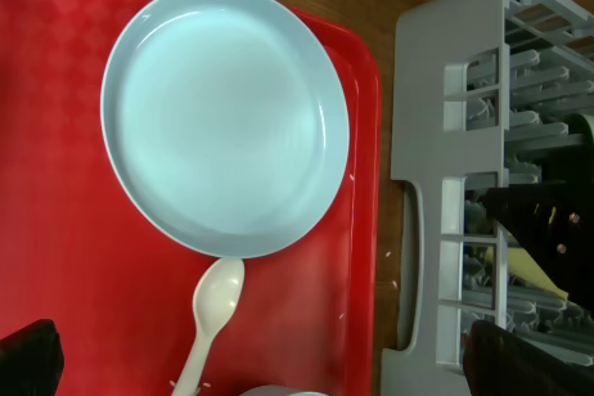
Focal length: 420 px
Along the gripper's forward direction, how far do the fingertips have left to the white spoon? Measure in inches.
6.0
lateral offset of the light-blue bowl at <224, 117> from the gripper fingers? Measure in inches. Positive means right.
-1.2
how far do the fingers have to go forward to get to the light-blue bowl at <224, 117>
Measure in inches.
8.6
